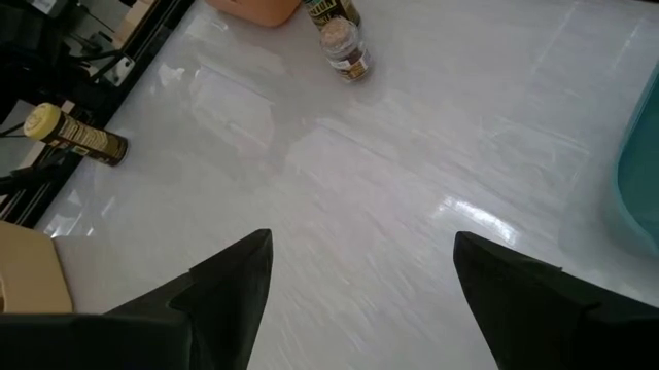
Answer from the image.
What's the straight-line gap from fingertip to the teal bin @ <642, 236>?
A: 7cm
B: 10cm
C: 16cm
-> C: 16cm
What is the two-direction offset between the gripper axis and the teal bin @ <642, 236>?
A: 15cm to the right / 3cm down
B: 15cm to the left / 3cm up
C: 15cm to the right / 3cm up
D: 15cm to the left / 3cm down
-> A: 15cm to the right / 3cm down
